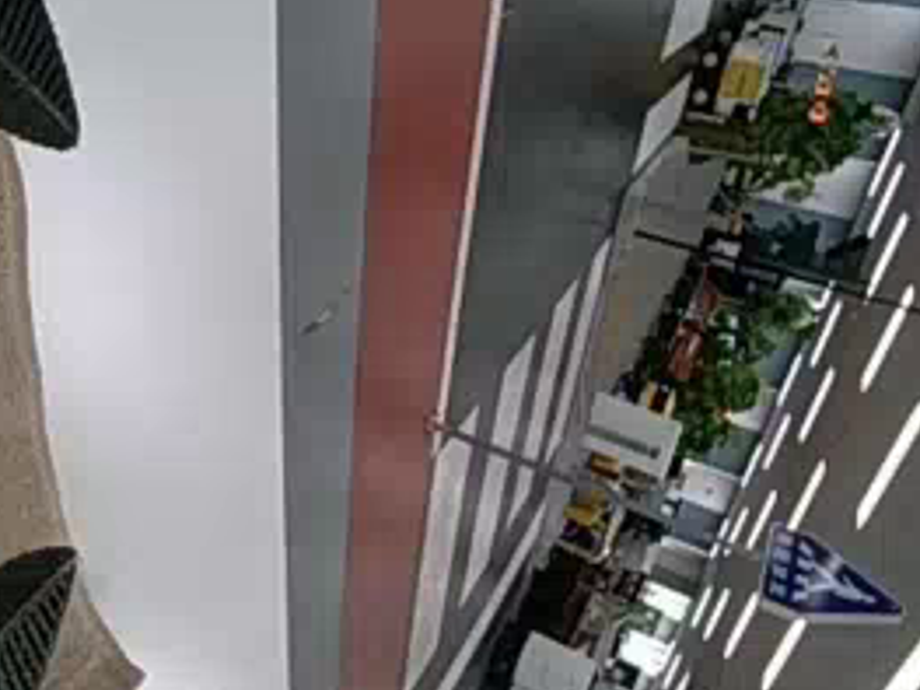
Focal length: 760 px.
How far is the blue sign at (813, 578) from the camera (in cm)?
280.0
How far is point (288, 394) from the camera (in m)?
2.340
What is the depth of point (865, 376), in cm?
826.3
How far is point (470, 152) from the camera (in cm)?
306.4
